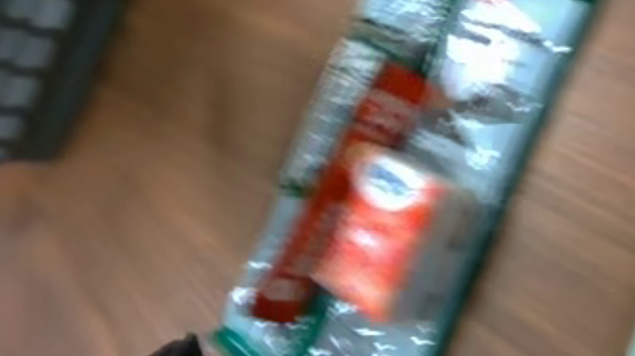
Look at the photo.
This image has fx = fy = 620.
1. Estimate depth: point (529, 67). (in meters) A rough figure will do. Reply in plain English.
From where the picture was taken, point (529, 67) is about 0.28 metres away.
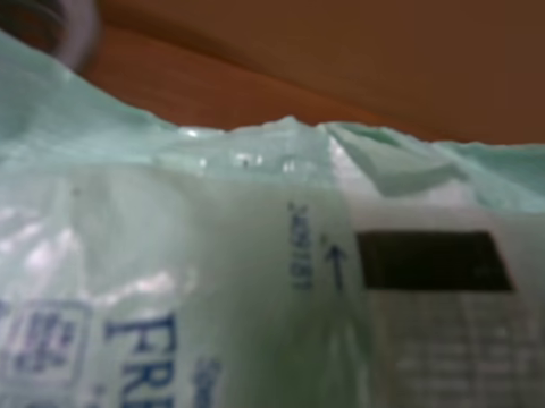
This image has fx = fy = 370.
2. Estimate depth: point (464, 136). (in meters) A rough figure will do. Reply in plain English.
From where the picture was taken, point (464, 136) is about 0.63 metres away.
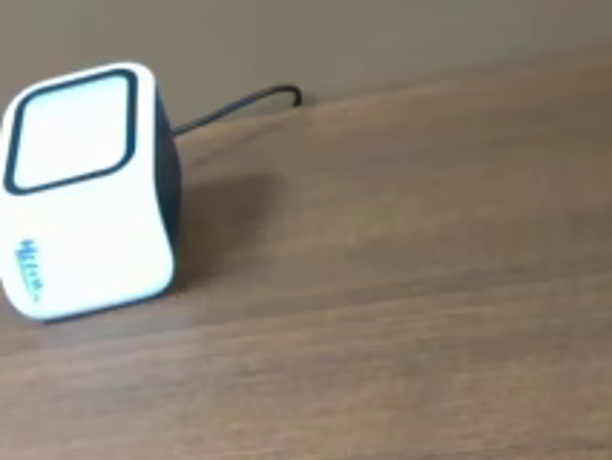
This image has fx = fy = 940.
3. Estimate depth: point (446, 179). (in meters) A rough figure will do. Reply in plain English.
From where the picture was taken, point (446, 179) is about 0.50 metres away.
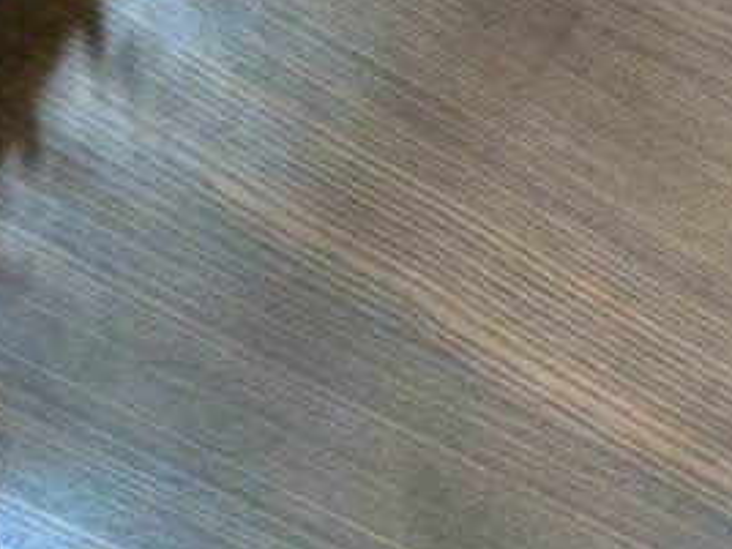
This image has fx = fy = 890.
4. Estimate depth: point (88, 310). (in meters) A rough figure will do. Reply in plain English.
From where the picture was taken, point (88, 310) is about 0.26 metres away.
